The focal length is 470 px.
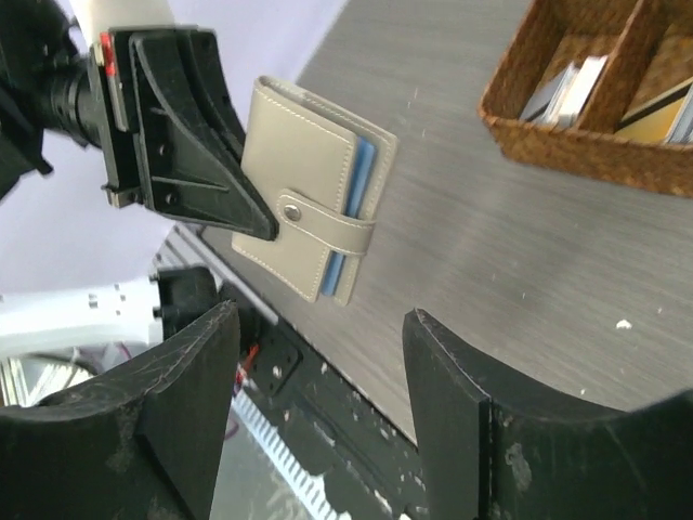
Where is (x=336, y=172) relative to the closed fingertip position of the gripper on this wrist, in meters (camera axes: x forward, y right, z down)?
(0.063, 0.004, -0.057)

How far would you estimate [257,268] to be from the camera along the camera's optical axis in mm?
661

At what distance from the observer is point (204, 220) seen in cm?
26.8

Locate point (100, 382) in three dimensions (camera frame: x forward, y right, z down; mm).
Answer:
(83, -45, 22)

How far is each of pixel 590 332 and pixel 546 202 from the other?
13.0cm

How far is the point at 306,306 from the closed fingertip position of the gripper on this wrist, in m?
0.437

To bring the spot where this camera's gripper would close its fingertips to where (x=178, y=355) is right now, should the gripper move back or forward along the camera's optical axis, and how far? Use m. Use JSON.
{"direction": "back", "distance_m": 0.052}

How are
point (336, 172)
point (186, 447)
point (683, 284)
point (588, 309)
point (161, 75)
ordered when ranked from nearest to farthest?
point (186, 447) < point (336, 172) < point (161, 75) < point (683, 284) < point (588, 309)

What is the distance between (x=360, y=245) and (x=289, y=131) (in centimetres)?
6.3

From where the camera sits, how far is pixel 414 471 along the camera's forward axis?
43.8 cm

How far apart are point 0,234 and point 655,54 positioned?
821mm

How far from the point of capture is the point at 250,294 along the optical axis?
645 millimetres

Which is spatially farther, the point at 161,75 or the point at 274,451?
the point at 274,451

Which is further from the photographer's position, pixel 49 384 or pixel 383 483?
pixel 49 384

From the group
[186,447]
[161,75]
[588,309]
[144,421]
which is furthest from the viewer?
[588,309]

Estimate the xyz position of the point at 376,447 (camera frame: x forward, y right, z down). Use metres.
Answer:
(0.467, 0.029, 0.188)

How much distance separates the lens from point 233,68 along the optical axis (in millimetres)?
744

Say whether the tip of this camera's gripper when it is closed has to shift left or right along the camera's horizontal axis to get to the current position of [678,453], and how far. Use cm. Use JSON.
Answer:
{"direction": "right", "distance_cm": 3.6}

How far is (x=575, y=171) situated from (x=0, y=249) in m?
0.751

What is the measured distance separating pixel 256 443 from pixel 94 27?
46.8cm

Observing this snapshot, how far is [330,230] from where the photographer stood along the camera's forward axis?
0.227m

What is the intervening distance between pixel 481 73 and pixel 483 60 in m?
0.017

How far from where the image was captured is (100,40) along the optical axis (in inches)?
8.97

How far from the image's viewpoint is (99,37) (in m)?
0.231

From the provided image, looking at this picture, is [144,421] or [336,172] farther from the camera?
[336,172]

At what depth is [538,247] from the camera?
0.440 m

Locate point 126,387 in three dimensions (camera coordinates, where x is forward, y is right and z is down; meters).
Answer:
(0.080, -0.039, 0.022)
